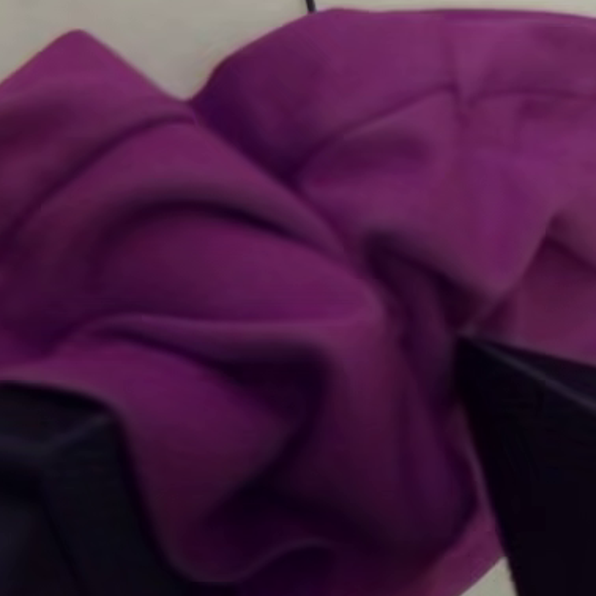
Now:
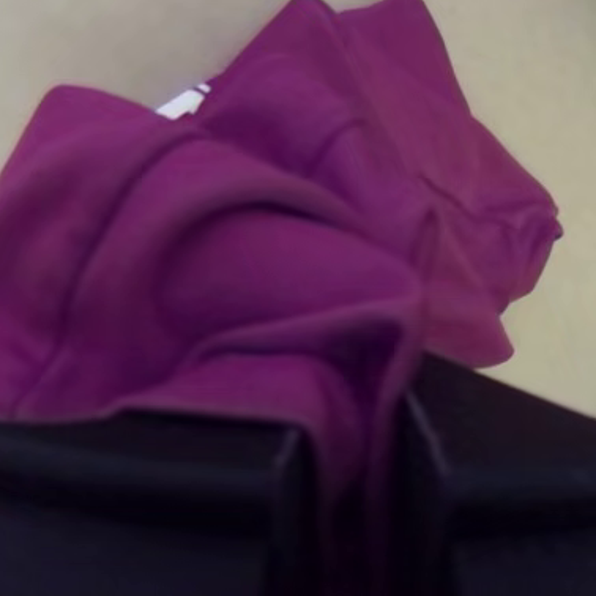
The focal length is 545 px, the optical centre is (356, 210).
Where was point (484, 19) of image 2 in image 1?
out of view
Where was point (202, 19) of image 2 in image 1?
out of view
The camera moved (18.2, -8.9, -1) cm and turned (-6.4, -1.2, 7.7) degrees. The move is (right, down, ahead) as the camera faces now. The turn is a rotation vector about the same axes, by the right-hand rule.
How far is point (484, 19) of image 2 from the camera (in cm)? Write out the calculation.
Same point in image 1: out of view, so can't triangulate
Depth ≈ 34.1 cm
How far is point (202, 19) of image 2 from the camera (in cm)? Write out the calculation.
Same point in image 1: out of view, so can't triangulate
Depth ≈ 24.1 cm
